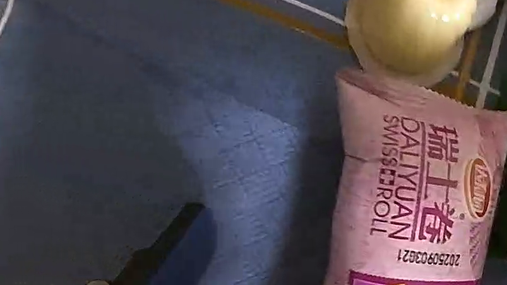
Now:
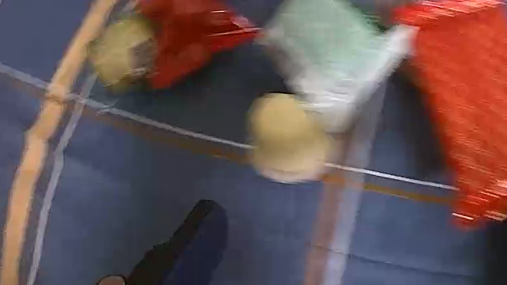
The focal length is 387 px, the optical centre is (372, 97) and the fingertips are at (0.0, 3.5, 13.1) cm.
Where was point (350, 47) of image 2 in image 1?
out of view
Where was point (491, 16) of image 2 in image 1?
out of view
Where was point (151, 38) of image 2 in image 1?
out of view
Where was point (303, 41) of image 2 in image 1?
out of view
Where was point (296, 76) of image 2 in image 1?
out of view
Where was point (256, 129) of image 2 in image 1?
[400, 2]
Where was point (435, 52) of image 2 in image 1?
out of view
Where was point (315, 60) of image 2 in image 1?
out of view
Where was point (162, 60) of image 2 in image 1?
out of view
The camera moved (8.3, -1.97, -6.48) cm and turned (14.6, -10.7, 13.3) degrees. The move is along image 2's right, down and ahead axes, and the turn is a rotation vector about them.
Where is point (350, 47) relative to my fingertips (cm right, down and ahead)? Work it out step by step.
In image 1: out of view, so can't triangulate
Depth by eye ≈ 19.3 cm
Right of the camera = (x - centre x) × depth / focal length = (350 - 372) × 19.3 / 387 = -1.1 cm
Down from the camera = (y - centre y) × depth / focal length = (47 - 97) × 19.3 / 387 = -2.5 cm
Offset = (right, down, depth) - fingertips = (-1.1, -2.5, 19.3) - (0.0, 3.5, 13.1) = (-1.1, -6.0, 6.2) cm
Between the fingers? no
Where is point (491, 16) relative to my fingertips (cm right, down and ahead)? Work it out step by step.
In image 1: out of view, so can't triangulate
Depth by eye ≈ 20.4 cm
Right of the camera ≈ 6.6 cm
Down from the camera ≈ -4.5 cm
Offset = (right, down, depth) - fingertips = (6.6, -4.5, 20.4) - (0.0, 3.5, 13.1) = (6.6, -8.0, 7.3) cm
Between the fingers? no
